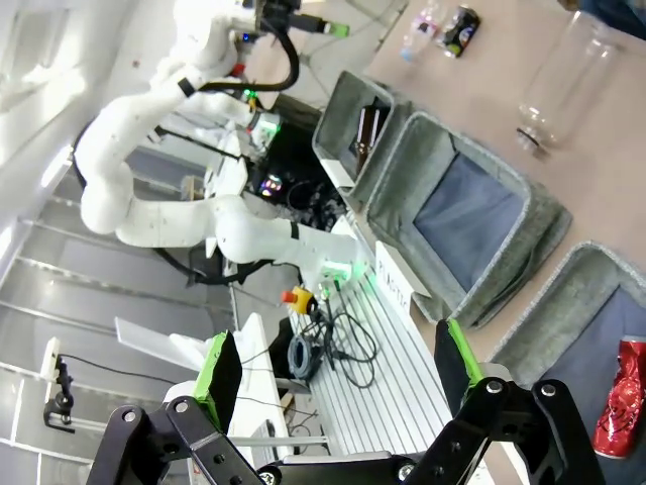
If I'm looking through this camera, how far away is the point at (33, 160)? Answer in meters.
Roughly 3.047 m.
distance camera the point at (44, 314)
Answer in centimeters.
Roughly 273.9 cm.
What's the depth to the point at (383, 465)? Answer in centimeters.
Roughly 8.4 cm.
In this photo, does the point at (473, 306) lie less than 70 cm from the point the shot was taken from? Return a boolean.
True
